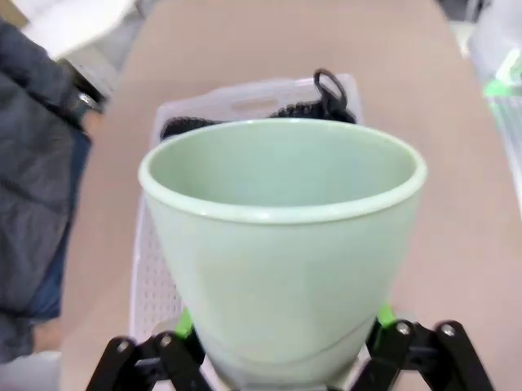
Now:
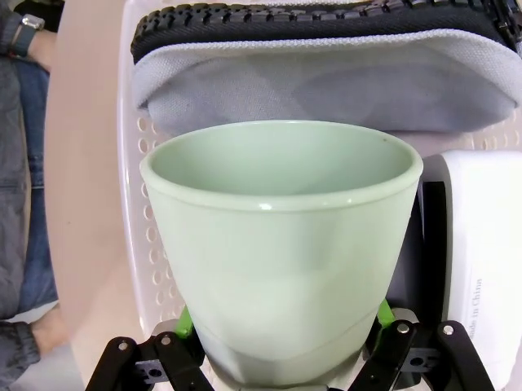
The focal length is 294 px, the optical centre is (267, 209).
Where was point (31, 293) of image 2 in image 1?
[40, 299]
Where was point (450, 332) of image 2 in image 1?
on the gripper
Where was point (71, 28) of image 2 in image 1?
[114, 116]
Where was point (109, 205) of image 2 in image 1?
[124, 237]
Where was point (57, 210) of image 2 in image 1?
[83, 238]
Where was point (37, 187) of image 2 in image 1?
[70, 220]
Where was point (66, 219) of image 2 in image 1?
[88, 245]
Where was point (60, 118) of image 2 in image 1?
[99, 176]
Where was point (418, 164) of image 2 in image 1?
on the gripper
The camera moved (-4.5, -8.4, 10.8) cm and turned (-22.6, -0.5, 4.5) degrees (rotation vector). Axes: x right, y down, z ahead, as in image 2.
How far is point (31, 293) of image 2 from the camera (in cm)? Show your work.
Match in image 1: (40, 299)
Lens distortion: too large to triangulate
Depth ≈ 27.2 cm
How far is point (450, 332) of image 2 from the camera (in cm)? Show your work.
Match in image 1: it moves with the camera, so can't triangulate
Depth ≈ 8.5 cm
